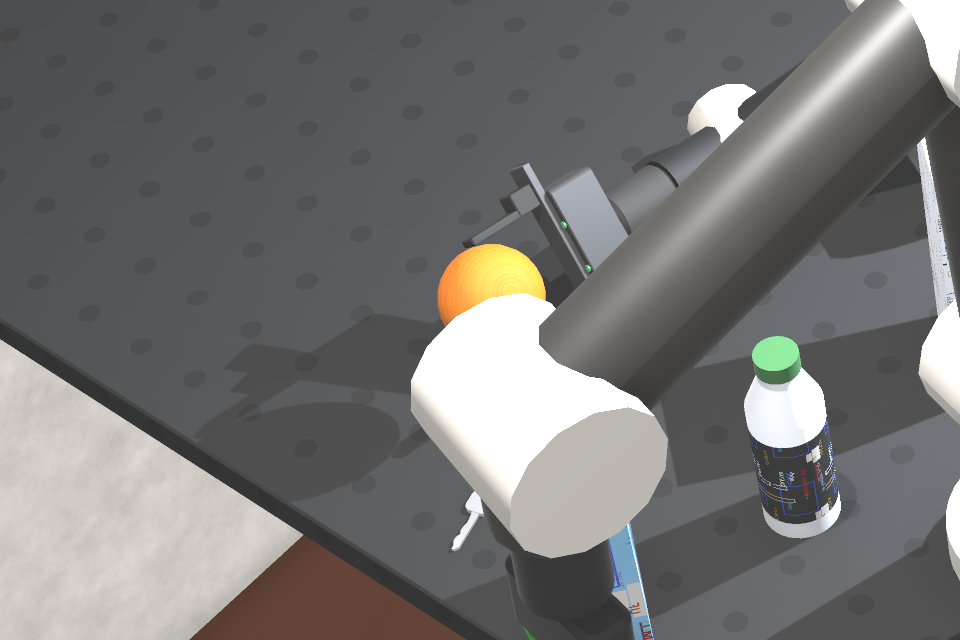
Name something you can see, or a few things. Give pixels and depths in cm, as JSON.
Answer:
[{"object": "bottle", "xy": [790, 442], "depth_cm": 223.9}]

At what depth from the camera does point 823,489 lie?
2282 millimetres

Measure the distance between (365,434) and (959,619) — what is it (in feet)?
1.483

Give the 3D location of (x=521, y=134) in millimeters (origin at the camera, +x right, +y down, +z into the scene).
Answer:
(31, -140, 2622)

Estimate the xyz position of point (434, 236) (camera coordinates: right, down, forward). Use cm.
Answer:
(-3.3, -6.1, 256.4)

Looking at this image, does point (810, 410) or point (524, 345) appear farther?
point (810, 410)

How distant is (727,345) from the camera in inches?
95.99

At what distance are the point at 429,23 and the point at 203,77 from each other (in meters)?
0.182

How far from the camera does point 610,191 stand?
7.871ft

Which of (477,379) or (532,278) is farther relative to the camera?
(532,278)

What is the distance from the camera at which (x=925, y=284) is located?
2.444m

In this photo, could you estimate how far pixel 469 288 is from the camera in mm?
2325

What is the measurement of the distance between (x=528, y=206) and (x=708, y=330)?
49.4cm

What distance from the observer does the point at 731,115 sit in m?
2.430

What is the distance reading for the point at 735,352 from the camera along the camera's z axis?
243.2 cm

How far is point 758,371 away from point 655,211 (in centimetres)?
33.1

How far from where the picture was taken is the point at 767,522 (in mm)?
2320

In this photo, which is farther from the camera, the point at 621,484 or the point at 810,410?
the point at 810,410
